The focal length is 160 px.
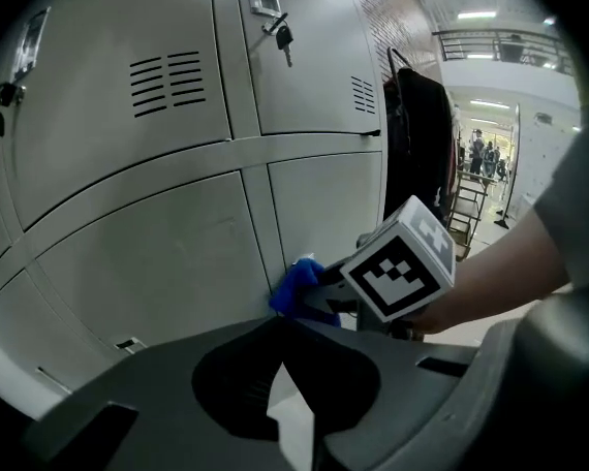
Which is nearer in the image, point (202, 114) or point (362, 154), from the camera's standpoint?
point (202, 114)

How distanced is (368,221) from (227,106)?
1.074 feet

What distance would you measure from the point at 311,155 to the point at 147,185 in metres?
0.186

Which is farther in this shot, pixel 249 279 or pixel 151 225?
pixel 249 279

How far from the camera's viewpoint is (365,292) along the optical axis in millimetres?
112

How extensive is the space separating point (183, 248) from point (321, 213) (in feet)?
0.626

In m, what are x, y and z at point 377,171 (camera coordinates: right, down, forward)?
(0.174, -0.132, 0.295)

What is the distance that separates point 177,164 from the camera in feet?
0.364

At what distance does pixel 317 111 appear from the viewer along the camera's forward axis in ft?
0.565

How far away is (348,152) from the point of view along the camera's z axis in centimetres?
22.8

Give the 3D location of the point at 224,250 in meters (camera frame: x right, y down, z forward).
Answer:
(-0.079, 0.017, 0.167)

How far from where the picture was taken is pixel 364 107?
21.6cm

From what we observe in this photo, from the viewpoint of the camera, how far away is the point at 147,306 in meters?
0.126

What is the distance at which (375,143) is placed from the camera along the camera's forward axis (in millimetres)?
262

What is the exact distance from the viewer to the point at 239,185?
0.500 ft

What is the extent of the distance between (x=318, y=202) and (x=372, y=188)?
15.5cm

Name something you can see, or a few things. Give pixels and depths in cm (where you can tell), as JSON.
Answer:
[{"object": "cloth", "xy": [299, 287], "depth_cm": 22.9}, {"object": "grey locker doors", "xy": [158, 251], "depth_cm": 12.3}, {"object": "black jacket", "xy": [423, 128]}]

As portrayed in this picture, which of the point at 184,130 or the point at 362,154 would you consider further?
the point at 362,154
